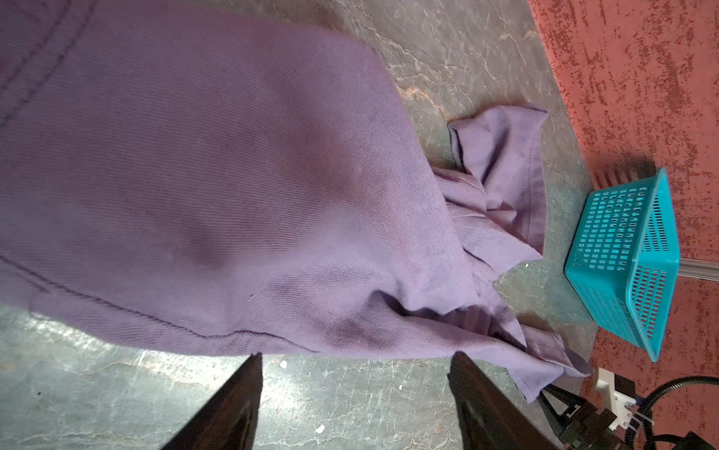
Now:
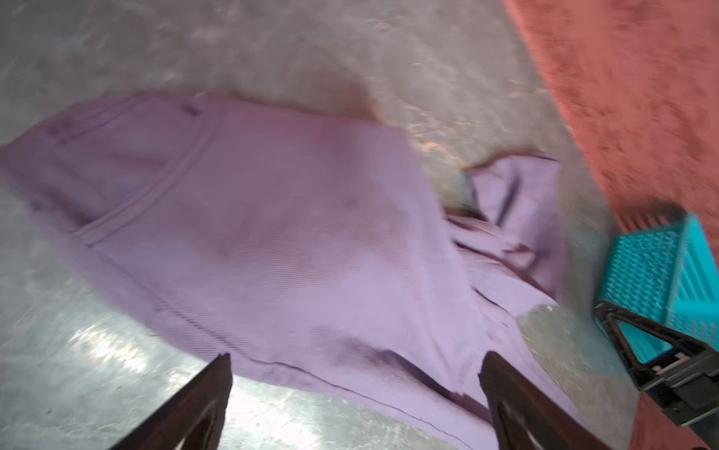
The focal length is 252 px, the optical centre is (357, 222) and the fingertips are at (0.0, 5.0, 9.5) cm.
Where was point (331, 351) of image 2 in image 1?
[305, 312]
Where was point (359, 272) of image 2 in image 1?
[328, 225]
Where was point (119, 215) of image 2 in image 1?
out of view
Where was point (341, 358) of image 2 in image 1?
[318, 320]
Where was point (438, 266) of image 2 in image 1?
[422, 217]
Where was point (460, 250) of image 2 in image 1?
[445, 202]
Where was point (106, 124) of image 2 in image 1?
out of view
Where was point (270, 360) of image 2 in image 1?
[228, 331]
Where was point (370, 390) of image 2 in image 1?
[352, 355]
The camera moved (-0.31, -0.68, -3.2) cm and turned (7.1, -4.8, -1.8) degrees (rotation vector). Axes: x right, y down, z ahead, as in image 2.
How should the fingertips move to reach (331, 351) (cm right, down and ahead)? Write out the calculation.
Match in image 1: (305, 312)
Lens distortion: small, but non-square pixels can throw off triangulation
Depth by eye ≈ 22.6 cm
Right of the camera ≈ -2.3 cm
Down from the camera ≈ 10.7 cm
From the fingertips = (right, down, depth) − fingertips = (-2.3, 10.7, 22.6) − (0.0, 5.0, 9.5) = (-2.3, 5.7, 13.1) cm
If I closed now, would that point be between the fingertips? no
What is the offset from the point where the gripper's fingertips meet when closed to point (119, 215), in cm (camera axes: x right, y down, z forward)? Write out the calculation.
Match in image 1: out of view, so can't triangulate
Depth by eye ≈ 15.4 cm
Right of the camera = (x − centre x) × depth / focal length = (119 − 357) × 15.4 / 252 = -14.5 cm
Down from the camera = (y − centre y) × depth / focal length = (215 − 222) × 15.4 / 252 = -0.4 cm
From the fingertips = (right, down, depth) − fingertips = (-14.5, -0.4, 15.4) − (0.0, 5.0, 9.5) = (-14.5, -5.4, 5.9) cm
If I closed now, would that point be between the fingertips? no
